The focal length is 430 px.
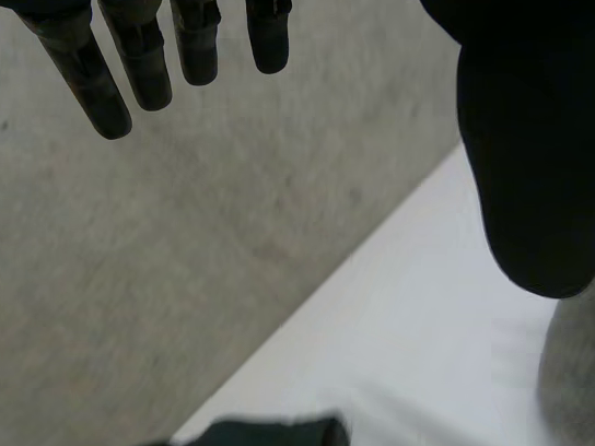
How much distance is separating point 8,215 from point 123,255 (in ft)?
0.524

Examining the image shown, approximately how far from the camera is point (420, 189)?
2.548 feet

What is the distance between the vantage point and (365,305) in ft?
1.770

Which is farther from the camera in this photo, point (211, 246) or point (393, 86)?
point (393, 86)

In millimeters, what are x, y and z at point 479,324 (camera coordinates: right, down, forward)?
(154, 86, 365)

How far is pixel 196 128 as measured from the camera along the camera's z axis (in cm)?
66.9

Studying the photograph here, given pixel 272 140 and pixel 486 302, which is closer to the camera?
pixel 486 302

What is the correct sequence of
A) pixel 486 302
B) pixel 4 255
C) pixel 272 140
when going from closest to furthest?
pixel 486 302 < pixel 4 255 < pixel 272 140

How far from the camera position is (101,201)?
24.21 inches

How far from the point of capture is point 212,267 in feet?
2.184

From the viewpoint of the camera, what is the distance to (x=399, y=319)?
1.497 feet

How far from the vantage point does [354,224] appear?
0.755m

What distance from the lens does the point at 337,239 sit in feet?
2.433

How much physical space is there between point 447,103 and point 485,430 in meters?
0.688

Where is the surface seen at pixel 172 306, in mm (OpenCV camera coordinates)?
(-190, 127, 641)

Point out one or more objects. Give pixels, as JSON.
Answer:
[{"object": "grey cloth", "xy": [593, 384]}]

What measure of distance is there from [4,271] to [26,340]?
0.100m

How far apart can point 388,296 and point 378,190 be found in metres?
0.299
